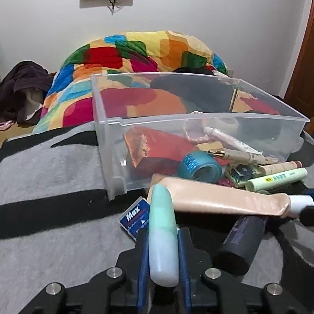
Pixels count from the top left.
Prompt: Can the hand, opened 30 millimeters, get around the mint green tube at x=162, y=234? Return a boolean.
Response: True

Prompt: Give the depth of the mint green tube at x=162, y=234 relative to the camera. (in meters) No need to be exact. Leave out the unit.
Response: 0.11

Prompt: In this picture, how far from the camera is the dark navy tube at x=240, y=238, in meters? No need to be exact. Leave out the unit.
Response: 0.13

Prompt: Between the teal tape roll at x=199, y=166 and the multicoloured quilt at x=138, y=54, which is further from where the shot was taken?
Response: multicoloured quilt

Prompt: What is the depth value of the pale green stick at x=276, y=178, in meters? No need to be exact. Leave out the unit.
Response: 0.20

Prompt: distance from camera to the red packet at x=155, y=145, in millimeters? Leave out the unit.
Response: 159

